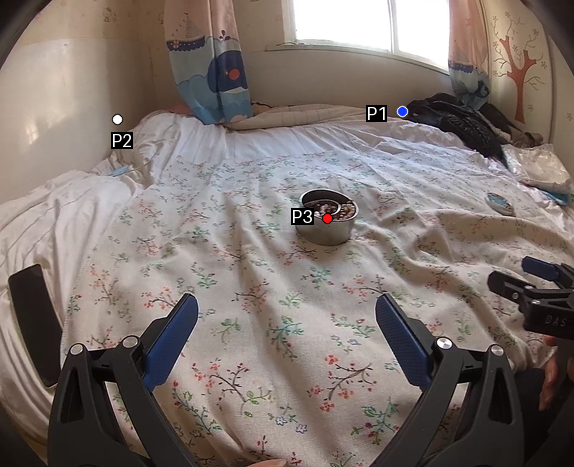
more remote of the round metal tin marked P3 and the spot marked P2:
the spot marked P2
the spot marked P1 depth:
1055 millimetres
